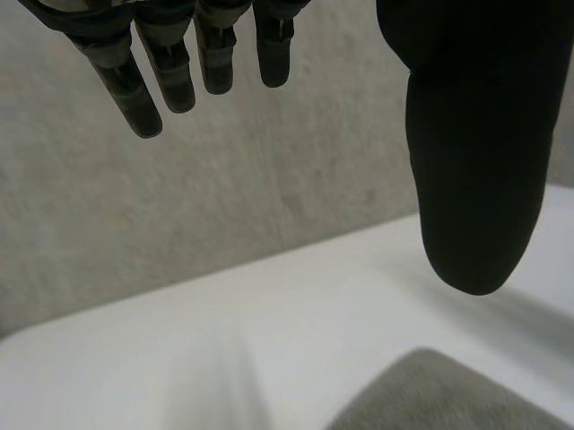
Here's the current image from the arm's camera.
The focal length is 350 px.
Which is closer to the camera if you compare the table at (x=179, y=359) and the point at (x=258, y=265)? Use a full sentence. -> From the camera's viewpoint, the closer of the table at (x=179, y=359) and the point at (x=258, y=265) is the table at (x=179, y=359).
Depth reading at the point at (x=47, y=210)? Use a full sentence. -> The distance from the camera to the point at (x=47, y=210) is 611 mm.
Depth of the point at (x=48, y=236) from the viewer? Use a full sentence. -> Looking through the camera, the point at (x=48, y=236) is about 621 mm away.
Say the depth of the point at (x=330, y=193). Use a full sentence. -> The z-distance from the camera to the point at (x=330, y=193) is 755 mm.
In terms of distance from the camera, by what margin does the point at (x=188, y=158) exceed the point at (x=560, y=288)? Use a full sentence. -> The additional distance from the camera to the point at (x=188, y=158), beyond the point at (x=560, y=288), is 170 mm.
